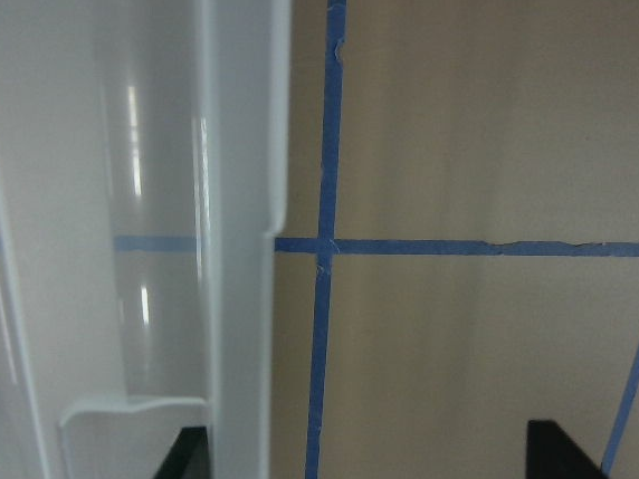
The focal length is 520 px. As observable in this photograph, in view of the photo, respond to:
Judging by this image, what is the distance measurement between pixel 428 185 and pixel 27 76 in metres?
0.23

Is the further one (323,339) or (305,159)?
(323,339)

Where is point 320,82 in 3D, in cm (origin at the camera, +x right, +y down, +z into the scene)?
(0.0, -8.8, 29.2)

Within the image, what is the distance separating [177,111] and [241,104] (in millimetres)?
36

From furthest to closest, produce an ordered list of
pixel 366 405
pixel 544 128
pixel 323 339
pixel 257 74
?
pixel 366 405, pixel 323 339, pixel 544 128, pixel 257 74

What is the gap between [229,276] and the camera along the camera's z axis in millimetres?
328

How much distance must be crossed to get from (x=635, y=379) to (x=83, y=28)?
0.44 metres

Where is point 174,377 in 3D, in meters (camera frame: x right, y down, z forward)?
(-0.097, 0.093, 0.350)

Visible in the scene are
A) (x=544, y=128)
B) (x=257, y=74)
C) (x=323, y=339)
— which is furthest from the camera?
(x=323, y=339)

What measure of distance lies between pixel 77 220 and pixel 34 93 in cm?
7.3

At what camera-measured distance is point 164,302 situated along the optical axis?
0.33 meters

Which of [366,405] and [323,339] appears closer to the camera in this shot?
[323,339]

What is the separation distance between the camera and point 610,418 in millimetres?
398

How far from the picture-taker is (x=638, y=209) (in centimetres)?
33.7

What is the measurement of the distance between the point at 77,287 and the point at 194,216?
8.7cm

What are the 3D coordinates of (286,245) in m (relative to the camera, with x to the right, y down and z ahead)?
(-0.021, 0.004, 0.324)

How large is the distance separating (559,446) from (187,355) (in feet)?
0.87

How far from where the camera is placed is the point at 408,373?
36.6 centimetres

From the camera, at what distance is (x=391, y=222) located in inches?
12.79

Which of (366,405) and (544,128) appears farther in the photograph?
(366,405)

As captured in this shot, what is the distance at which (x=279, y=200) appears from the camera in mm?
314

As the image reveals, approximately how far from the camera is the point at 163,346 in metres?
0.34

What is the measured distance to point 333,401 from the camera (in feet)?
1.21
